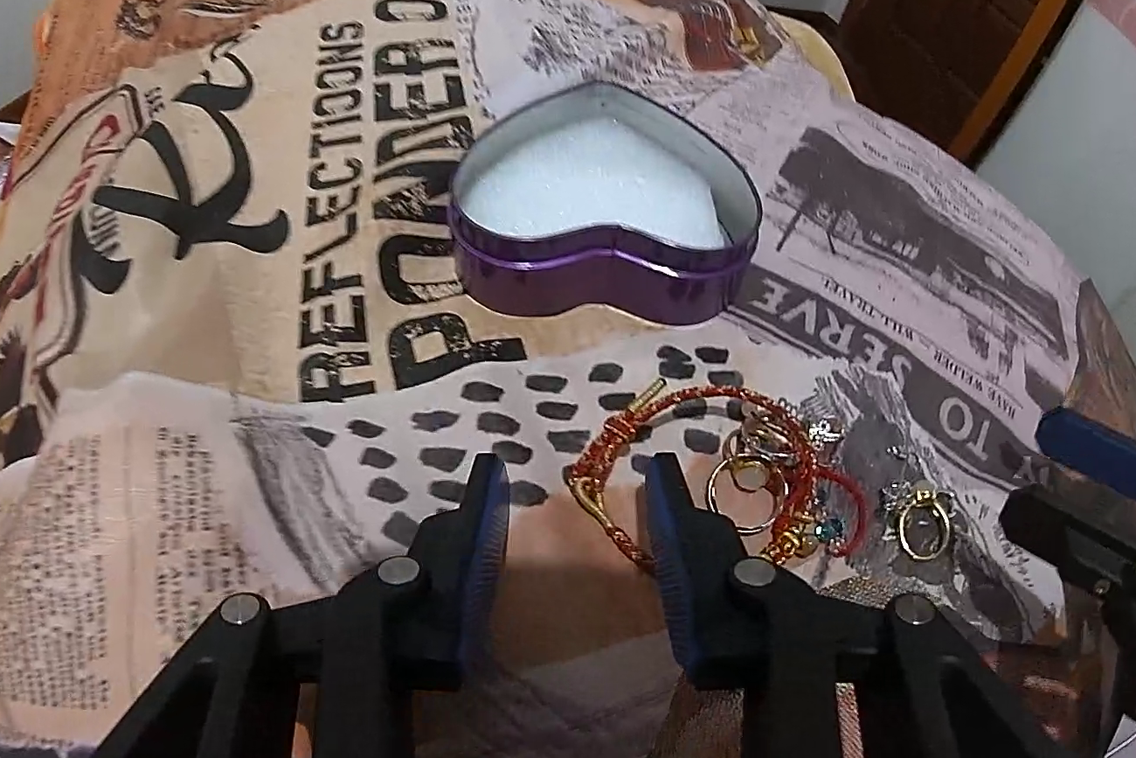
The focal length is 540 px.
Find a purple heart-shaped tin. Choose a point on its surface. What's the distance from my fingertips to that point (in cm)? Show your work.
Where the fingertips would meet: pixel (577, 476), depth ≈ 13.1 cm
Purple heart-shaped tin: pixel (606, 260), depth ≈ 16.3 cm
Ahead = object depth − fingertip depth = 16.3 − 13.1 = 3.2 cm
Right of the fingertips ≈ 0.9 cm
Down from the fingertips ≈ -5.8 cm
Distance = √(ahead² + right² + down²) = √(3.2² + 0.9² + (-5.8)²) = 6.7 cm
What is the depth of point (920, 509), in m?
0.14
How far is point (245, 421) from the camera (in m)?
0.12
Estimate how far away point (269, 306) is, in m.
0.15
